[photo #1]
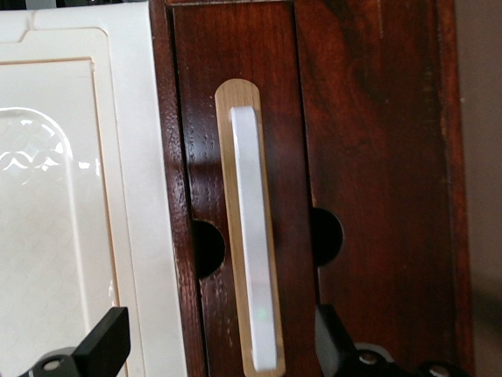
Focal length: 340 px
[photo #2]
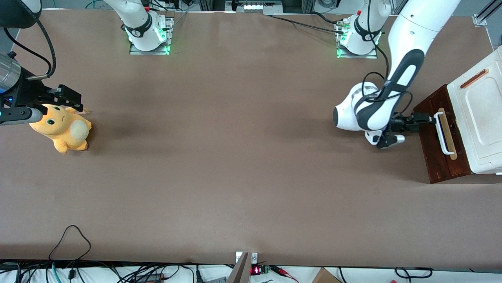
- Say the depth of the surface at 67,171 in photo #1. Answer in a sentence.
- From the lens, the surface at 67,171 in photo #1 is about 221 millimeters away.
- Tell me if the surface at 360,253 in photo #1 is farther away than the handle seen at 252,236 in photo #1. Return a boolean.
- true
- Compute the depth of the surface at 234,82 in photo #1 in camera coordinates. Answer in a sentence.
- From where the picture was taken, the surface at 234,82 in photo #1 is about 222 millimeters away.
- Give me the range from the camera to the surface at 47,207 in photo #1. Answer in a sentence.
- The range from the camera to the surface at 47,207 in photo #1 is 222 millimeters.
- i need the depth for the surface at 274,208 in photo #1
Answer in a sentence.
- The surface at 274,208 in photo #1 is at a depth of 233 millimeters.
